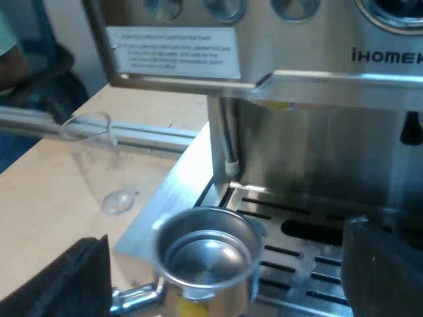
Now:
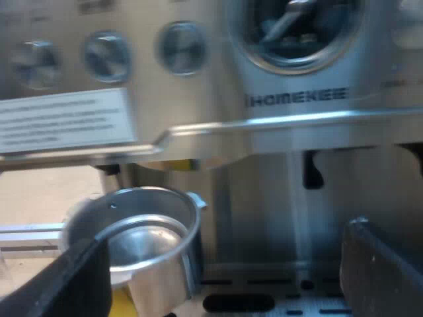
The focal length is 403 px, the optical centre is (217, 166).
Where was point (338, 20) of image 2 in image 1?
out of view
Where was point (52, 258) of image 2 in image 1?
[159, 158]
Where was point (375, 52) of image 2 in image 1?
out of view
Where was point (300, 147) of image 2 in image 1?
[400, 107]
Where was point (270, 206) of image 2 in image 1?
[365, 150]
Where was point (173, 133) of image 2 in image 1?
[275, 77]
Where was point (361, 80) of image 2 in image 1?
out of view
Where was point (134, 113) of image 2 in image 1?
[242, 53]
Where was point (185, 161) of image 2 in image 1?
[283, 101]
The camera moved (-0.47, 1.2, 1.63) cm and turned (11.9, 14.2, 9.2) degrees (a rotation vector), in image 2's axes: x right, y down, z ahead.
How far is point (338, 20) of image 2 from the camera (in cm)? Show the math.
Same point in image 1: out of view, so can't triangulate
Depth ≈ 14.6 cm
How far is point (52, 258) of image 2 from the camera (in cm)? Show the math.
Same point in image 1: (159, 158)
Lens distortion: small
Without the rotation = (159, 158) rotated by (-11.9, -14.2, -9.2) degrees = (55, 264)
Shift in y = 264 − 258 = 6 px, too small to triangulate
Depth ≈ 48.7 cm
